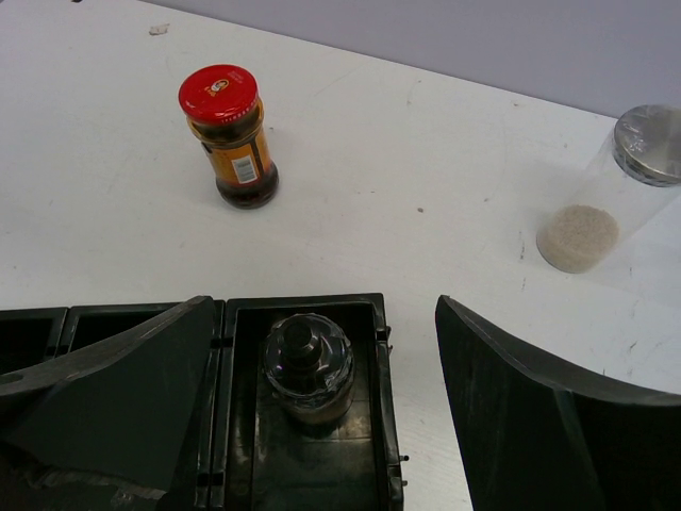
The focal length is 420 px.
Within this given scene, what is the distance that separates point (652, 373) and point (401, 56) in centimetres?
45.7

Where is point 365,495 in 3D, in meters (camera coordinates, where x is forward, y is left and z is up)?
(0.321, -0.019, -0.181)

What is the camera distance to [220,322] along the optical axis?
0.309m

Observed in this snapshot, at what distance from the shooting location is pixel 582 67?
0.474 meters

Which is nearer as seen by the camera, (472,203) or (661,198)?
(661,198)

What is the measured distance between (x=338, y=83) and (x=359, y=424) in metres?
0.414

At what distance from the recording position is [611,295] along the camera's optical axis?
15.70 inches

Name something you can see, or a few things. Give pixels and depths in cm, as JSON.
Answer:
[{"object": "tray", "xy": [303, 303], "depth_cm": 31.4}, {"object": "silver-lidded jar", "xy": [617, 192], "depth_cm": 30.8}]

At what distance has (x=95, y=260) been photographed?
0.424m

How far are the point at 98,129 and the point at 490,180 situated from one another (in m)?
0.473

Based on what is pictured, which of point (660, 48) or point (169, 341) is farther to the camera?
point (660, 48)

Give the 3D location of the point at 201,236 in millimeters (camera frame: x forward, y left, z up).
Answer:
(435, 146, 26)

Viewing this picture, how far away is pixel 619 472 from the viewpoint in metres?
0.057

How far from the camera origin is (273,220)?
0.443 meters

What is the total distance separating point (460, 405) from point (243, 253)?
1.102 ft

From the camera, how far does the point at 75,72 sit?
0.557m

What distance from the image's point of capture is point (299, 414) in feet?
0.926
